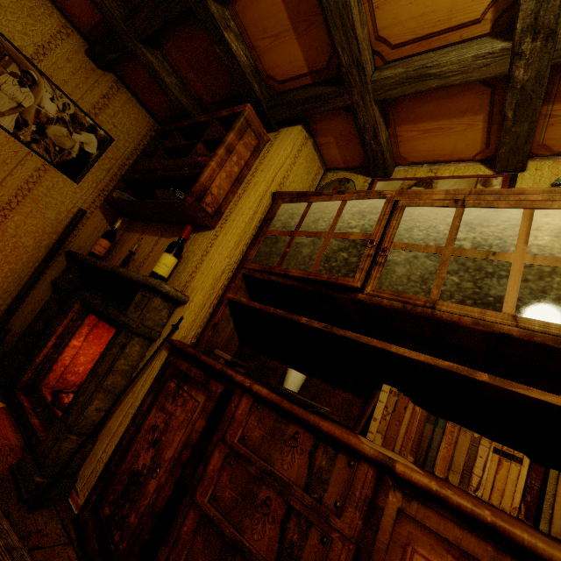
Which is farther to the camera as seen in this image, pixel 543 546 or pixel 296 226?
pixel 296 226

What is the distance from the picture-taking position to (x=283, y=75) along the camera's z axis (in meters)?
2.04

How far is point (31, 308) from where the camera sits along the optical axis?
2574mm

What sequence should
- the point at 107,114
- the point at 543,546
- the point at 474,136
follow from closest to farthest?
the point at 543,546, the point at 474,136, the point at 107,114

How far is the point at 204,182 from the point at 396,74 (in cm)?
134

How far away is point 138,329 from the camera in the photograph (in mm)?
1655

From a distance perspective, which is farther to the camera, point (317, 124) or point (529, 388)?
point (317, 124)

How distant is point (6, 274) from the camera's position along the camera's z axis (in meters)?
2.40

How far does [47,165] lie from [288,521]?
10.4ft

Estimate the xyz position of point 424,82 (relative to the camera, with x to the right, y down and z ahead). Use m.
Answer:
(0.82, -1.13, 1.60)

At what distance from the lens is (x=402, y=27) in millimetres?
1512

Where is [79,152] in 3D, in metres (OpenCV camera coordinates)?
(-1.90, -1.21, 2.64)

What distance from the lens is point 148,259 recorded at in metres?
2.33

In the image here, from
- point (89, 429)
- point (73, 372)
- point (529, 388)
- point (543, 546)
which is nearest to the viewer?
point (543, 546)

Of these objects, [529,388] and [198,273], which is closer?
[529,388]

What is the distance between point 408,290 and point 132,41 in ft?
9.01

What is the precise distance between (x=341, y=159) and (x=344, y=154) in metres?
0.07

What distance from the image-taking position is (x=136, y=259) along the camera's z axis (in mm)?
2420

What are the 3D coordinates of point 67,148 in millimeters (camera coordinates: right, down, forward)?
(-1953, -1207, 2566)

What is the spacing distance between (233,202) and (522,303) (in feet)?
5.95

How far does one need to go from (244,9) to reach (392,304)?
2.02 m

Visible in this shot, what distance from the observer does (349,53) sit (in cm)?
162

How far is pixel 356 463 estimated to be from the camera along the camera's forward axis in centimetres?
96
